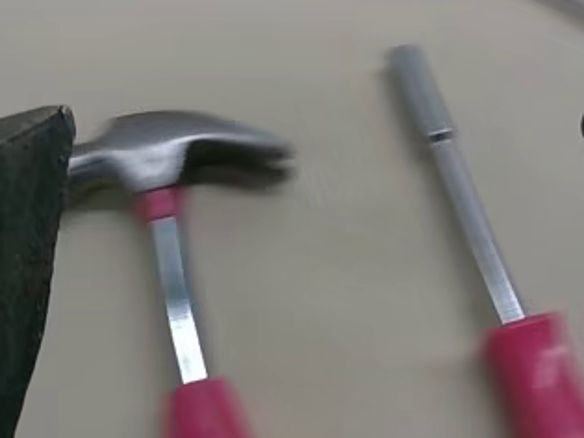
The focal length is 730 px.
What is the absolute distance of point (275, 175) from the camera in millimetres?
211

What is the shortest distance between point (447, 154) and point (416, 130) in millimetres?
12

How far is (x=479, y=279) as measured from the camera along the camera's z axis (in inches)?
7.43

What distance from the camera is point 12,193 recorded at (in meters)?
0.077

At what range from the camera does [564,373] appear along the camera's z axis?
0.164 meters

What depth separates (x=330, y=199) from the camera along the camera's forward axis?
0.207m

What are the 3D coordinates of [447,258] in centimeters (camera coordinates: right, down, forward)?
(4.1, 1.0, 19.3)

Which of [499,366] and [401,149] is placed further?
[401,149]

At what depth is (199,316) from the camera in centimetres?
18.9

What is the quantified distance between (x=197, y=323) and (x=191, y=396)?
0.072ft

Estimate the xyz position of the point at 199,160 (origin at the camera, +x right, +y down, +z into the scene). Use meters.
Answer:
(-0.026, -0.016, 0.202)

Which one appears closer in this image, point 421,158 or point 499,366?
point 499,366

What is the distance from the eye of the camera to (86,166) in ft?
0.652

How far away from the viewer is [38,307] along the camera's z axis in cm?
8.7

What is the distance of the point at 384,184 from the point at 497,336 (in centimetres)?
5.7

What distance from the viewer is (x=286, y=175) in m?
0.212

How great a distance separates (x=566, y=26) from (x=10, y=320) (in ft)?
0.666

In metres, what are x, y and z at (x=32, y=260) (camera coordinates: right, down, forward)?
(-0.030, 0.005, 0.084)

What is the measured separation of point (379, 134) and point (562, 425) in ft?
0.314
